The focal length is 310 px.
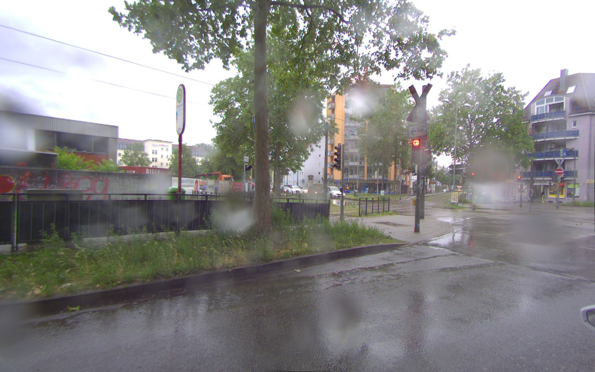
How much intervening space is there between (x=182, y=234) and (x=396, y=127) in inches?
312

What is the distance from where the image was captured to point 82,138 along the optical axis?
22875 millimetres

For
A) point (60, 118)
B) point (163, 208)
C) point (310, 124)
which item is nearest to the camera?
point (163, 208)

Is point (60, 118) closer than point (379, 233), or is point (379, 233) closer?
point (379, 233)

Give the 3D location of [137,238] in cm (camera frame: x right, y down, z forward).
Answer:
(-288, 86, 539)

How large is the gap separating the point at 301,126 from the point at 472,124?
22.3 meters

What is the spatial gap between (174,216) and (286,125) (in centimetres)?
2626

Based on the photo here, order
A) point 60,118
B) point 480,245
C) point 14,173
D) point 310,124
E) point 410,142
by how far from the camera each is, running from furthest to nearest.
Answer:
point 310,124
point 60,118
point 14,173
point 410,142
point 480,245

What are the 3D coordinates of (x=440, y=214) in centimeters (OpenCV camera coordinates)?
(786, 140, 1705)

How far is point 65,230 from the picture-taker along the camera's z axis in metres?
5.88

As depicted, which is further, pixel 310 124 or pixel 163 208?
pixel 310 124

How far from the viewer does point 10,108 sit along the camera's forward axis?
56.0 feet

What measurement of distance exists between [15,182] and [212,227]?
39.6 ft

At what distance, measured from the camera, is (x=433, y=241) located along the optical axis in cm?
835

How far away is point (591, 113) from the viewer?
41.6m

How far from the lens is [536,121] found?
1829 inches

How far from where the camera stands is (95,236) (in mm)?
6379

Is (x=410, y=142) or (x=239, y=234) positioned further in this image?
(x=410, y=142)

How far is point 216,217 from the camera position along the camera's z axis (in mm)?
6314

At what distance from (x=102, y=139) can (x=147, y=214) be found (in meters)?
19.4

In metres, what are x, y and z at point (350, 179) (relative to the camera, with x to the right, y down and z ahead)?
(11.20, -1.86, 67.09)

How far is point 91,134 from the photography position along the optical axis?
19978mm

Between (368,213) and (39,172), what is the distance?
15.7 meters
